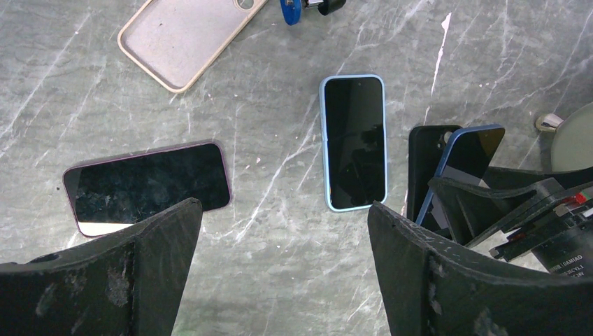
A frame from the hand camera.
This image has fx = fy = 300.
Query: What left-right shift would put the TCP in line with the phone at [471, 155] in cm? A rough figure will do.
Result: right: 21 centimetres
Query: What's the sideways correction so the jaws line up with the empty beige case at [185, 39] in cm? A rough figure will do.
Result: left: 10 centimetres
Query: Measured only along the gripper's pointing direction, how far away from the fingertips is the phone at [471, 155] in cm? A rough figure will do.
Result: 16 centimetres
